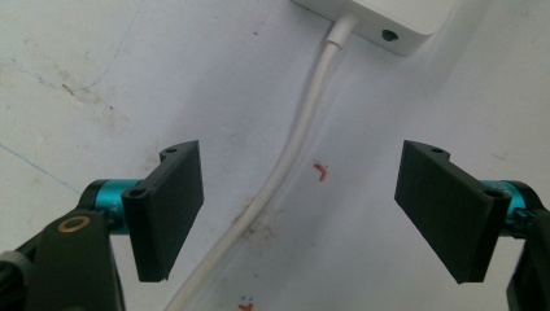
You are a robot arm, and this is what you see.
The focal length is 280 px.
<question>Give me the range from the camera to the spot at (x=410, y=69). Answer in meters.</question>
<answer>about 0.165 m</answer>
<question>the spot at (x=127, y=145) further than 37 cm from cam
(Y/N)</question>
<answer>N</answer>
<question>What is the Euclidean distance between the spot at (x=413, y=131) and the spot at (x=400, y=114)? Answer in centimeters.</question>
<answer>about 1.2 cm</answer>
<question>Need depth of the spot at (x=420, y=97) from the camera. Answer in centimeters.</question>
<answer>about 16.4 cm</answer>
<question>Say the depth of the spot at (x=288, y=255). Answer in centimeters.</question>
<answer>about 17.1 cm</answer>
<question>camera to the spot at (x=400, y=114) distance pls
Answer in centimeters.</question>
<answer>about 16.5 cm</answer>
